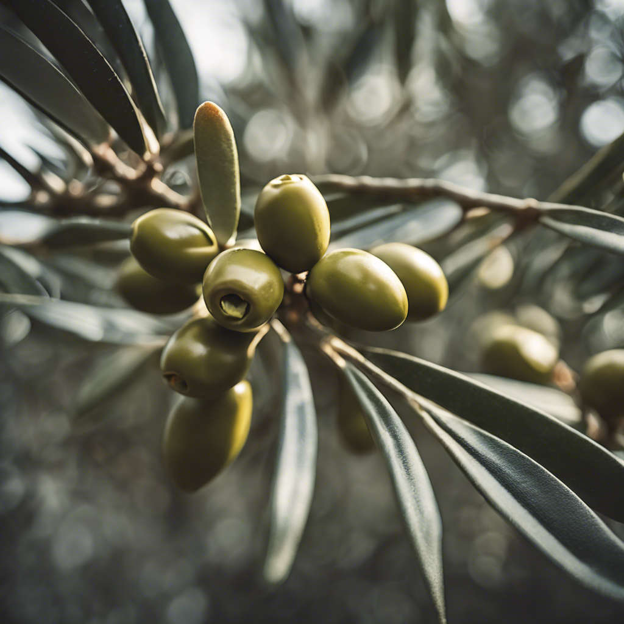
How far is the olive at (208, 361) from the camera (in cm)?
18.4
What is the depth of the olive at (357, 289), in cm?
17.8
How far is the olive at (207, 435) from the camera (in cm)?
19.7
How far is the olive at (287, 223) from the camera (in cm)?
17.8
